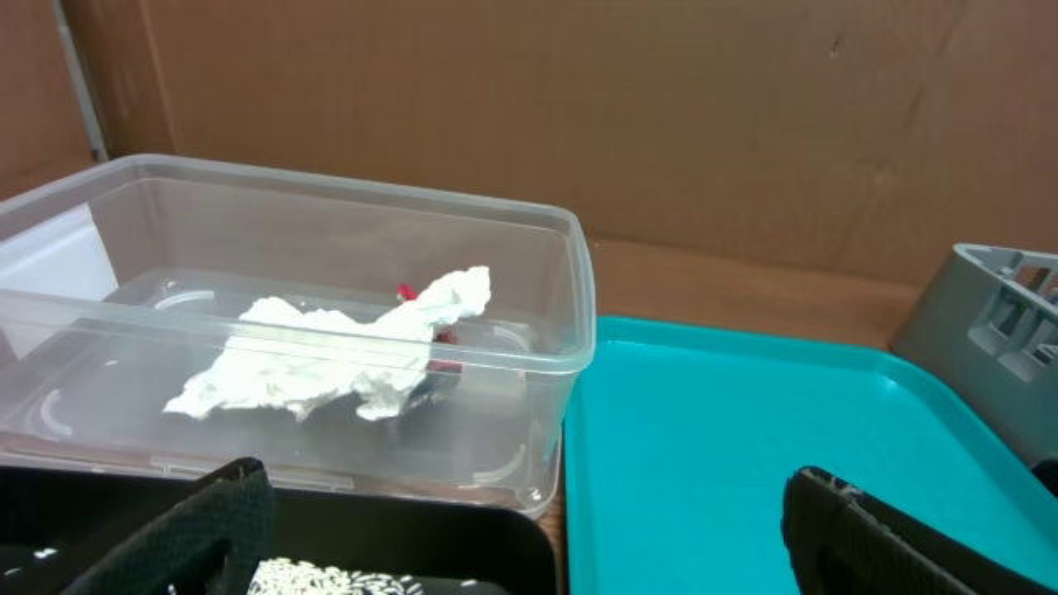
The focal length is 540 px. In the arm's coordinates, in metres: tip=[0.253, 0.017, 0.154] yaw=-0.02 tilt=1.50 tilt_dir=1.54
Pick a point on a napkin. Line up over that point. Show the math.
Napkin: pixel (331, 357)
Where the gripper would land: below the picture
Offset right in the picture ≈ -0.075 m
Offset up in the picture ≈ 0.124 m
Picture right, in the arm's axes = (cos(yaw), sin(yaw)) = (cos(-0.02), sin(-0.02)) = (1.000, -0.020)
Picture up, in the arm's axes = (-sin(yaw), cos(yaw)) = (0.020, 1.000)
Move = offset right × picture right + offset up × picture up = -0.075 × (1.000, -0.020) + 0.124 × (0.020, 1.000) = (-0.073, 0.126) m
New position = tip + move = (0.253, 0.017) + (-0.073, 0.126) = (0.180, 0.143) m
Distance to move = √((-0.073)² + 0.126²) = 0.146 m
Already lined up (within 0.02 m)? 0.146 ≥ 0.02, so no
